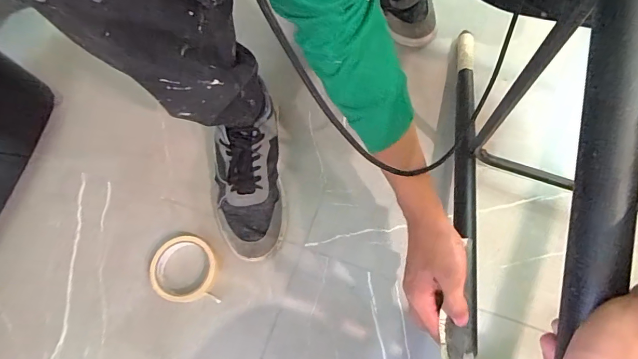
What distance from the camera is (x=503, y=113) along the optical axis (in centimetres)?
43.5

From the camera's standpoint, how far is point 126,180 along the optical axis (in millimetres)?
663

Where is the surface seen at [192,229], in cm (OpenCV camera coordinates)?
(-19.7, 8.0, 62.1)

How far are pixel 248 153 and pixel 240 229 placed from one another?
4.50 inches

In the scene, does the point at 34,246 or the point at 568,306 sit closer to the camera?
the point at 568,306

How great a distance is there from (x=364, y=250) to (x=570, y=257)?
0.390 metres

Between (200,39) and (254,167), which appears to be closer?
(200,39)

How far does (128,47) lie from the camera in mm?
284

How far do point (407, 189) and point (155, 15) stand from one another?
0.281m

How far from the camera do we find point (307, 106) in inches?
26.08

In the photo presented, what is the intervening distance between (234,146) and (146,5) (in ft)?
0.981

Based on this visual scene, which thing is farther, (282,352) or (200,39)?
(282,352)

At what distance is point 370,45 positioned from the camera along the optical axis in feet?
1.228

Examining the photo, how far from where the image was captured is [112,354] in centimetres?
57.5

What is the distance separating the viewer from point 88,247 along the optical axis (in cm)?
63.0

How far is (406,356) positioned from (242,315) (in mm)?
246

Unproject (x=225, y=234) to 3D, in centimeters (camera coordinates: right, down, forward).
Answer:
(-14.2, 8.5, 60.0)

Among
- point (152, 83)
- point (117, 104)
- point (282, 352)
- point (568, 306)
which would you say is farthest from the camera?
point (117, 104)

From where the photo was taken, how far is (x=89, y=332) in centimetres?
58.7

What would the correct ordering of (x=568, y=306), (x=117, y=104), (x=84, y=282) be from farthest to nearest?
(x=117, y=104) → (x=84, y=282) → (x=568, y=306)

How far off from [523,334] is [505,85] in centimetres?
41.4

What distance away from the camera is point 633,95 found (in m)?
0.197

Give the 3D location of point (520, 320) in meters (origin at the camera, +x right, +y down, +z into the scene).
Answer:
(0.294, 0.205, 0.540)
